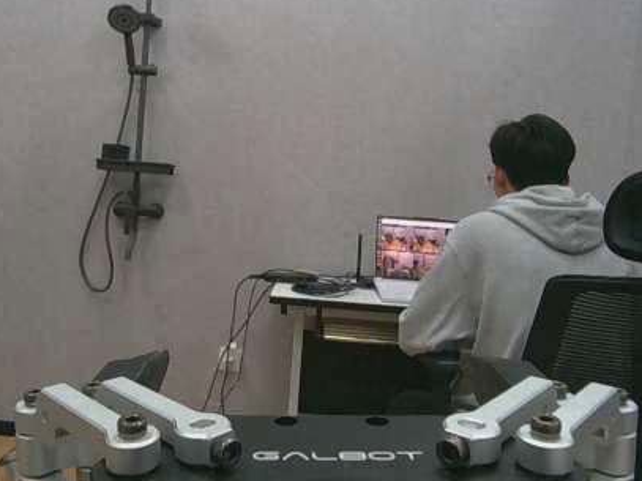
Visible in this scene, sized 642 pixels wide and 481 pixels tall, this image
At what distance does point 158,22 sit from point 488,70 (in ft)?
4.067

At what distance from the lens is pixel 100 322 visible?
2359mm

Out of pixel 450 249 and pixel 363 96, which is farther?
pixel 363 96

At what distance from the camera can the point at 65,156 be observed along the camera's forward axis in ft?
7.586

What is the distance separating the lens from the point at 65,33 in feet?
7.477

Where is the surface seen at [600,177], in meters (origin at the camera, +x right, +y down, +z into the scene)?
(1.030, -0.236, 2.331)

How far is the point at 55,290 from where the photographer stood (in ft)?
7.705

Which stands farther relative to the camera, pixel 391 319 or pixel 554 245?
pixel 391 319

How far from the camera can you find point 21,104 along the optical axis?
7.537 feet

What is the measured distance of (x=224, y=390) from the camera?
236.0 cm

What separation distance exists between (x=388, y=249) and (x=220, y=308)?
27.38 inches

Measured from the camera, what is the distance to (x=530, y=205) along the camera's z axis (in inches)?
53.76

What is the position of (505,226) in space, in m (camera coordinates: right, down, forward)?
(0.394, -0.032, 1.349)

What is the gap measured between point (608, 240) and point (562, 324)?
0.521ft

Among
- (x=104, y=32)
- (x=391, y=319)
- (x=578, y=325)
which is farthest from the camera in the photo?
(x=104, y=32)

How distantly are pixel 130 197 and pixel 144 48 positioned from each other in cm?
56.0

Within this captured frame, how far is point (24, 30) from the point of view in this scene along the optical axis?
89.65 inches

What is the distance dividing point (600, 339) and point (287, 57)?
159.8 cm

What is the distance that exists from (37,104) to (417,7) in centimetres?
149.0

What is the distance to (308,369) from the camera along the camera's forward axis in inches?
83.37

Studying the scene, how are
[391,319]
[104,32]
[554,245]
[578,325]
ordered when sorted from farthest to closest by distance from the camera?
1. [104,32]
2. [391,319]
3. [554,245]
4. [578,325]

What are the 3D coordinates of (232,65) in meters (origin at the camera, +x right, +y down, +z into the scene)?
(-0.335, -0.662, 2.292)
